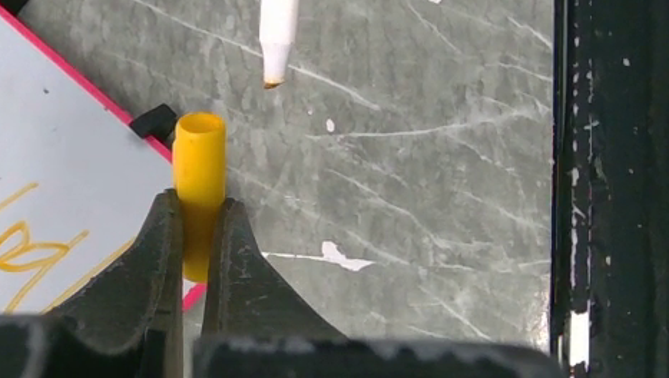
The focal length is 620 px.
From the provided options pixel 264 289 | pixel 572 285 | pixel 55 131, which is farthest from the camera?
pixel 572 285

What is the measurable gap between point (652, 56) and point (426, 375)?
16.29 inches

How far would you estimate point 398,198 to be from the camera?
1.301ft

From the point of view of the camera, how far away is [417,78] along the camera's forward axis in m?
0.401

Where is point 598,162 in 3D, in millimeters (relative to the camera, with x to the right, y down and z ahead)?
(153, -17, 393)

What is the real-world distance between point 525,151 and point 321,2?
15.8 cm

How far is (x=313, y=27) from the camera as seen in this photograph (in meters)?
0.406

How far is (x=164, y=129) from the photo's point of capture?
38.6 centimetres

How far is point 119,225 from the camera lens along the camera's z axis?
34.4 cm

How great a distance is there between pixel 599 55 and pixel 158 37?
28.1 centimetres

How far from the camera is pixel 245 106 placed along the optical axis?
0.404m

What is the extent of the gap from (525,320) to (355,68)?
18.2cm

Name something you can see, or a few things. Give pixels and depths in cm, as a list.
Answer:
- yellow marker cap (198, 169): 13.0 cm
- black rail (632, 152): 39.2 cm

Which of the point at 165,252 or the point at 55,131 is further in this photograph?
the point at 55,131

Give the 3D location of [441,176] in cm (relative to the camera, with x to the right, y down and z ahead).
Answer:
(6.4, -0.8, 39.6)

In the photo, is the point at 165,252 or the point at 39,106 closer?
the point at 165,252

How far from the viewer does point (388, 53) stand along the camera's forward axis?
40.3 cm

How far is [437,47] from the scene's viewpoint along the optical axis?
0.402m
